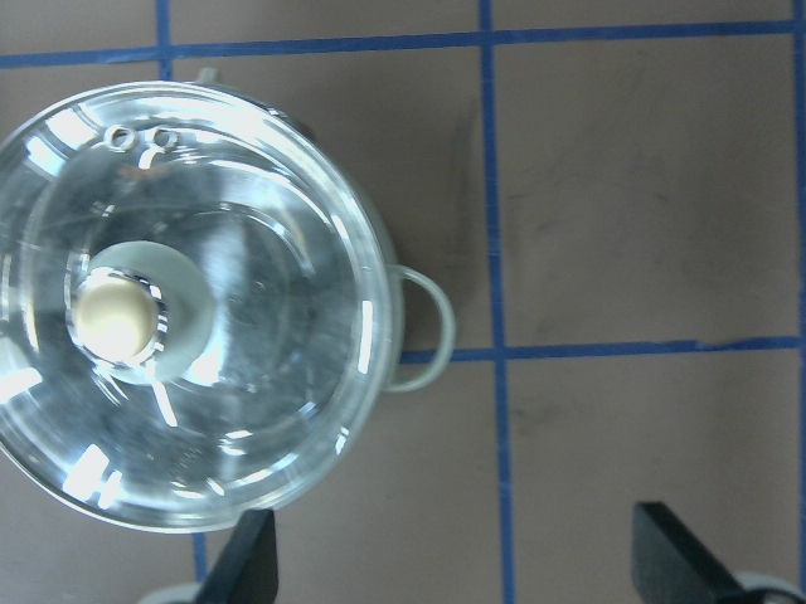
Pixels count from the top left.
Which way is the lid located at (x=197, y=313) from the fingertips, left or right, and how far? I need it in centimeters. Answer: My estimate is 12.9 centimeters left.
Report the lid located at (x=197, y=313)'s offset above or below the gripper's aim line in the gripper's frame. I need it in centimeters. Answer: Go 3.7 centimeters up.
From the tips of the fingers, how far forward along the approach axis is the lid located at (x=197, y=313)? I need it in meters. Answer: 0.169 meters in the pointing direction.
